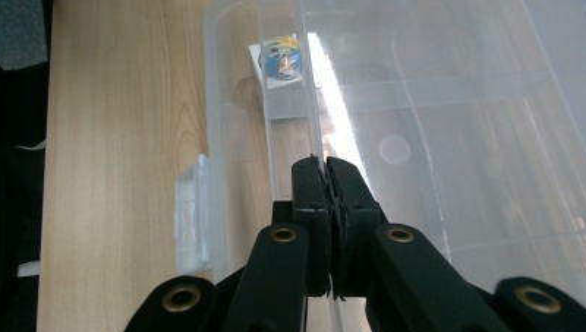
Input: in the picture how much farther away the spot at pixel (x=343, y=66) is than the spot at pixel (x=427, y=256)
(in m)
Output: 0.172 metres.
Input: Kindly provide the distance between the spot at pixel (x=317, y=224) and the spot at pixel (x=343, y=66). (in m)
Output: 0.184 metres.
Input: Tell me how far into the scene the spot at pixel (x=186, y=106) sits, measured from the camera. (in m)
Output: 0.306 metres.
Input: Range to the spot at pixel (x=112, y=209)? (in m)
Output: 0.271 metres.
